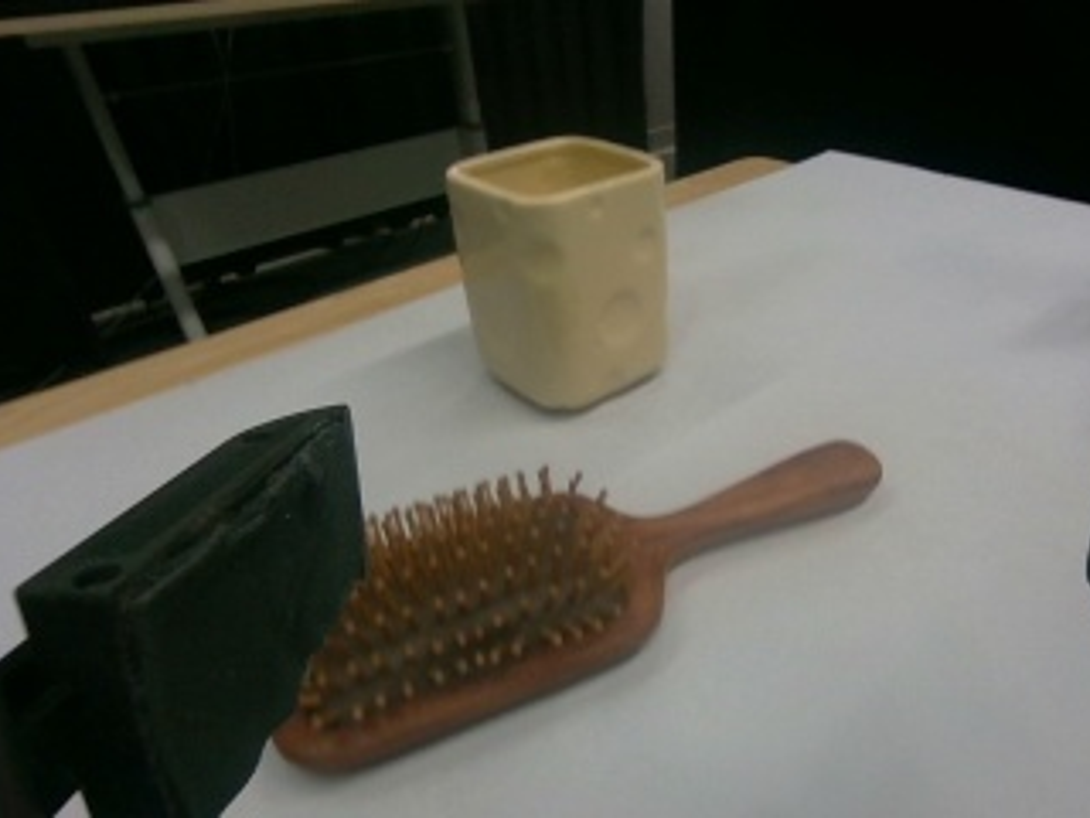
(1) For the slowest grab of the handle, should the gripper parked at the left or right edge of the picture be used?
Solution: Left.
(2) Which way should the camera pan to push the handle out of the frame as quickly as possible: right or left?
Solution: Left.
(3) If this photo were flipped upside down, would the cup appear above the hairbrush?
Solution: No.
